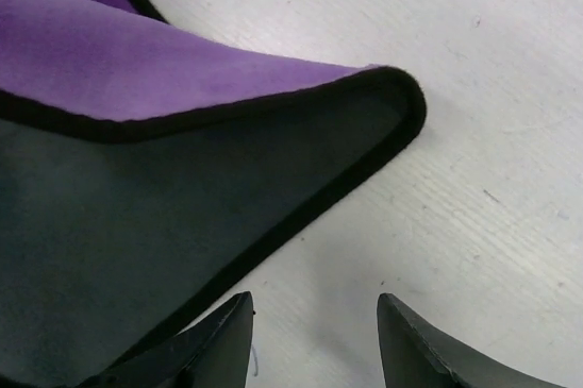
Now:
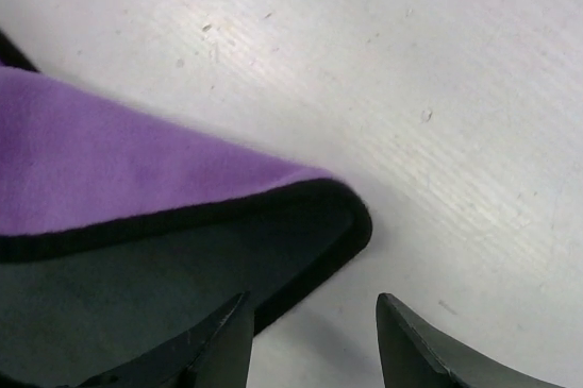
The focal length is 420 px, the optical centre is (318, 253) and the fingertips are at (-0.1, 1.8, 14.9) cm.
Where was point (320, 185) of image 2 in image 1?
[380, 73]
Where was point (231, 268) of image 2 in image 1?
[295, 158]
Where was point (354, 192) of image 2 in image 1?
[411, 77]
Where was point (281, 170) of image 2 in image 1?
[342, 71]
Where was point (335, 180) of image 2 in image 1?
[393, 67]
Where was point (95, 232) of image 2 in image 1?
[176, 119]
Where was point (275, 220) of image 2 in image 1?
[338, 113]
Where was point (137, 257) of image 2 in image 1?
[212, 148]
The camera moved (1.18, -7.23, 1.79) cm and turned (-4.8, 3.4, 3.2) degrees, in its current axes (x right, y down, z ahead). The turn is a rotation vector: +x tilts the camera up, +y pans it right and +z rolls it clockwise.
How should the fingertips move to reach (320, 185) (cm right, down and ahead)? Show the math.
Match in image 1: (380, 73)
Lens distortion: small
With the camera's turn undone = (380, 73) rotated by (4.8, -3.4, -3.2) degrees = (345, 28)
Shift in y = 28 - 185 = -157 px
Pixels from centre = 28 - 253 = -225 px
Depth = (focal length × move down - pixels from centre × move ahead) / shift = (420 × (-7.23) - (-225) × 1.79) / (-157) = (-3036.6 - (-402.75)) / (-157) = -2633.85 / (-157) = 16.8 cm
Right of the camera = (x - centre x) × depth / focal length = (320 - 318) × 16.8 / 420 = 0.1 cm
Down from the camera = (y - centre y) × depth / focal length = (185 - 253) × 16.8 / 420 = -2.7 cm
From the fingertips = (right, down, depth) - fingertips = (0.1, -2.7, 16.8) - (-0.1, 1.8, 14.9) = (0.2, -4.5, 1.9) cm
Would closing now pinch that exact spot? no
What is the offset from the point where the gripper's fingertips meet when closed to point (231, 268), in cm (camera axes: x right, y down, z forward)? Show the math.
Match in image 1: (295, 158)
Lens distortion: small
With the camera's turn undone = (295, 158) rotated by (4.8, -3.4, -3.2) degrees = (263, 122)
Shift in y = 122 - 268 = -146 px
Pixels from centre = 122 - 253 = -131 px
Depth = (focal length × move down - pixels from centre × move ahead) / shift = (420 × (-7.23) - (-131) × 1.79) / (-146) = (-3036.6 - (-234.49)) / (-146) = -2802.11 / (-146) = 19.2 cm
Right of the camera = (x - centre x) × depth / focal length = (231 - 318) × 19.2 / 420 = -4.0 cm
Down from the camera = (y - centre y) × depth / focal length = (268 - 253) × 19.2 / 420 = 0.7 cm
From the fingertips = (right, down, depth) - fingertips = (-4.0, 0.7, 19.2) - (-0.1, 1.8, 14.9) = (-3.9, -1.1, 4.3) cm
Would closing now pinch that exact spot? no
